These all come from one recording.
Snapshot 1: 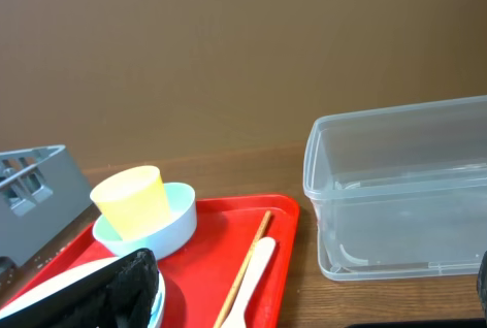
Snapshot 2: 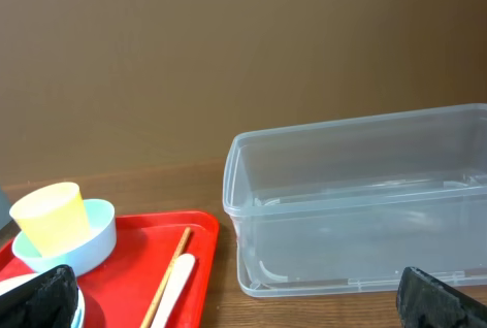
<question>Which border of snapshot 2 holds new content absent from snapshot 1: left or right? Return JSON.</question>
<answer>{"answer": "right"}</answer>
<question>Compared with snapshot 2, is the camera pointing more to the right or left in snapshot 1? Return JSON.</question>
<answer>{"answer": "left"}</answer>
